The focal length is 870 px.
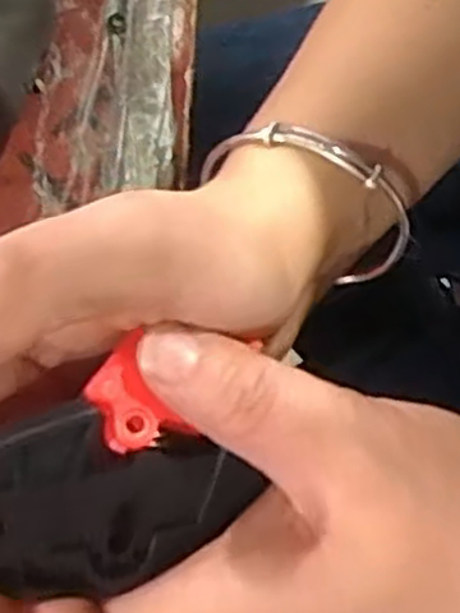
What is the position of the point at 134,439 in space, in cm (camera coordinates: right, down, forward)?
(-2.2, 3.0, 21.3)

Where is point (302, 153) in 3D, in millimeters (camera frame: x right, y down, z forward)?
(20, -43, 242)

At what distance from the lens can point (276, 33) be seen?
1.671 feet

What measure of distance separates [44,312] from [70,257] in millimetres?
12

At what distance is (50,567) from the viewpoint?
20.9 centimetres

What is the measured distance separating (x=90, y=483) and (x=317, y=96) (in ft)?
0.431

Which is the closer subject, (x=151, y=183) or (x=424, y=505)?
(x=424, y=505)

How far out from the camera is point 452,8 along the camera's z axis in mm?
280

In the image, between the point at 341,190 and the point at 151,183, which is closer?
the point at 341,190

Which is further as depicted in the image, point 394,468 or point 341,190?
point 341,190

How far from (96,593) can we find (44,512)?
0.073ft

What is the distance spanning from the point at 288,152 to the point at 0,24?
0.643ft

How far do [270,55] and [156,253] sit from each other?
1.131ft

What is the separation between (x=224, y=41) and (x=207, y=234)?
34.0 cm

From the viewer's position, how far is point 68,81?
15.23 inches

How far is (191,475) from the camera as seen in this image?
21.8cm

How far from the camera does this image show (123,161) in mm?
371

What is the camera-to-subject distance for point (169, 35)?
0.384m

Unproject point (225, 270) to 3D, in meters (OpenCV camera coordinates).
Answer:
(-0.001, -0.009, 0.205)

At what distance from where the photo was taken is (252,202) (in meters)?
0.224

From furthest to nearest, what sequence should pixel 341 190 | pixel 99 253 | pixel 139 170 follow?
pixel 139 170, pixel 341 190, pixel 99 253

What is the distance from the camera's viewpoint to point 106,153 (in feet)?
1.228

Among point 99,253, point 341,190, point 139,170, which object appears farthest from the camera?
point 139,170
